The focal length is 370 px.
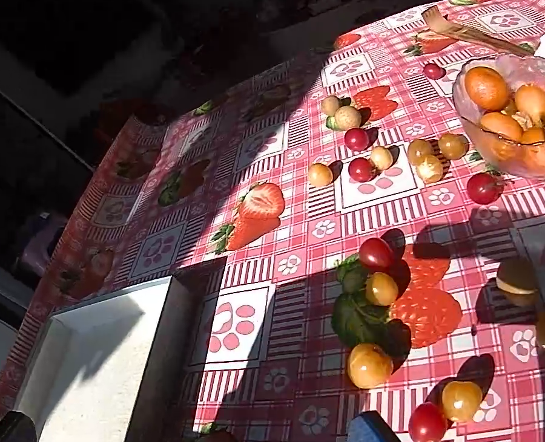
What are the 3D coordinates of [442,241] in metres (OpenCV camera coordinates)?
(0.116, 0.008, 0.234)

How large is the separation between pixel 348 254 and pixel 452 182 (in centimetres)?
10.2

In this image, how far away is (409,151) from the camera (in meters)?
0.289

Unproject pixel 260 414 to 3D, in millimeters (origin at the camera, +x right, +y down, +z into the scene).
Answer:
(-4, 120, 211)

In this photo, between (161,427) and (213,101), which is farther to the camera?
(213,101)

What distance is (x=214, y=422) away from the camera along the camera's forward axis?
0.727 ft

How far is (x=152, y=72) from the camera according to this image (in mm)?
2915

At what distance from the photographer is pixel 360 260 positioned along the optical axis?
244mm

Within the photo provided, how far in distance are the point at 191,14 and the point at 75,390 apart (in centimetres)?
366.5

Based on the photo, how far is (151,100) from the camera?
280.1cm

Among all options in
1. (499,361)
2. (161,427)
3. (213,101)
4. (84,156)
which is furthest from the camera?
(84,156)

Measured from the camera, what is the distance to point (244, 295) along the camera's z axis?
0.292m

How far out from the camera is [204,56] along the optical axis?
10.066 feet

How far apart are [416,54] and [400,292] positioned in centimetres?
34.9

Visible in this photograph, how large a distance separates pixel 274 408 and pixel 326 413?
0.036 meters

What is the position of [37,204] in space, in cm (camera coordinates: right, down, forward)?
(-121.3, -14.2, 168.9)

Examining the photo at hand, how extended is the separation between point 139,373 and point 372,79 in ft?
1.380

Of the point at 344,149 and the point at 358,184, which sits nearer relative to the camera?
the point at 358,184

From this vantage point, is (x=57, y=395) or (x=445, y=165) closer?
(x=445, y=165)

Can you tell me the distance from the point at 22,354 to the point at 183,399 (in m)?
0.264

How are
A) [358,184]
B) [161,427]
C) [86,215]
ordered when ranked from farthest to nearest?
[86,215]
[358,184]
[161,427]

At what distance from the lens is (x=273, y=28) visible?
175.1 cm

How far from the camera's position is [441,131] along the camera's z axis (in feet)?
1.010
